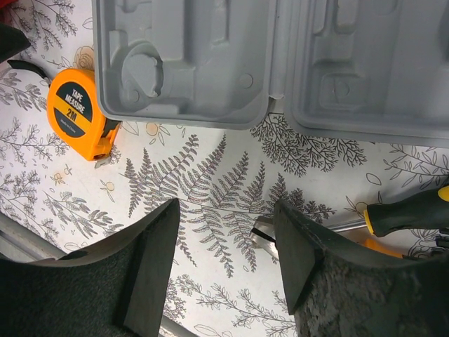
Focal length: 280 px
Q: Left of the end effector or right of it, where's the orange tape measure?
A: Left.
Q: What depth does the camera see the orange tape measure at, in centimetres? Round it.
A: 20 cm.
Q: Would you need to slide right to line up with the stubby black-yellow screwdriver?
A: Yes.
